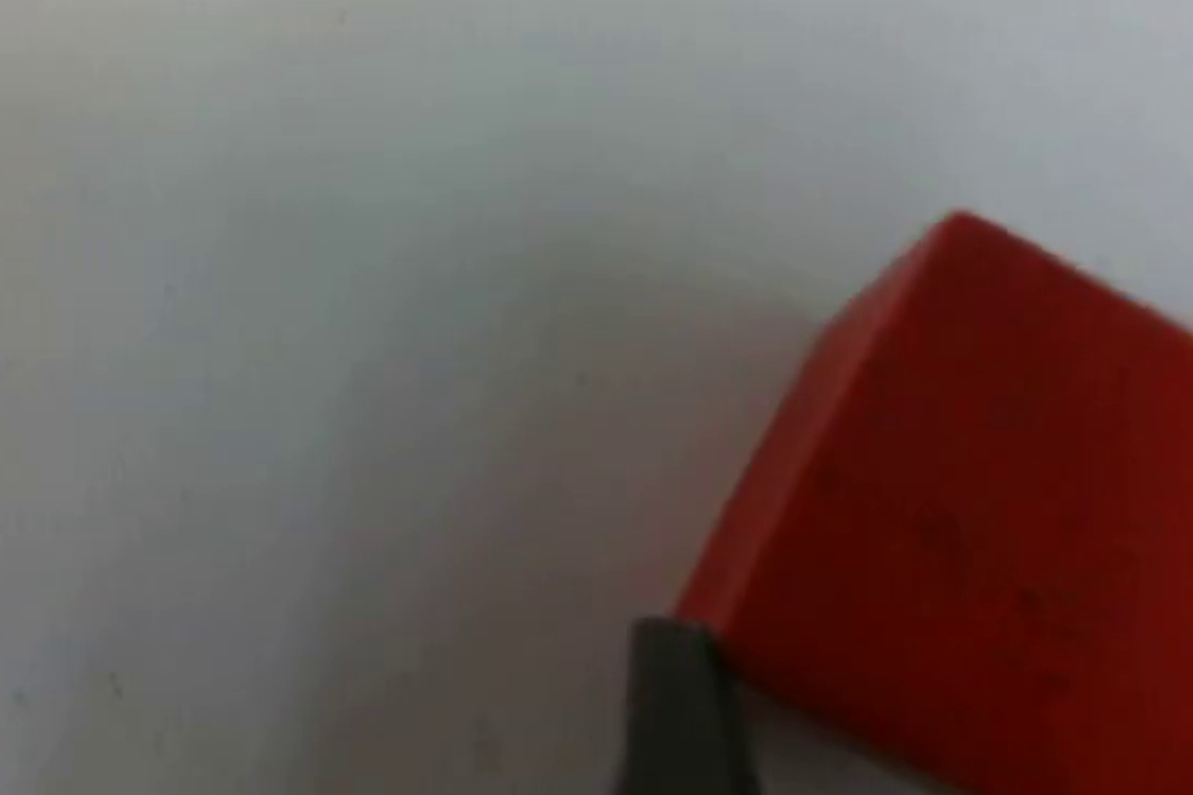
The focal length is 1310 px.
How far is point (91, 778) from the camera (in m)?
0.159
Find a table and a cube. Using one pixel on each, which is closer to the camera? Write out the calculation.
Table: pixel (264, 240), depth ≈ 17.3 cm
Cube: pixel (977, 500), depth ≈ 11.6 cm
Compare the depths: 11.6 < 17.3
Answer: cube
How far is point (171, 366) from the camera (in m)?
0.170
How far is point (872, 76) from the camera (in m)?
0.177
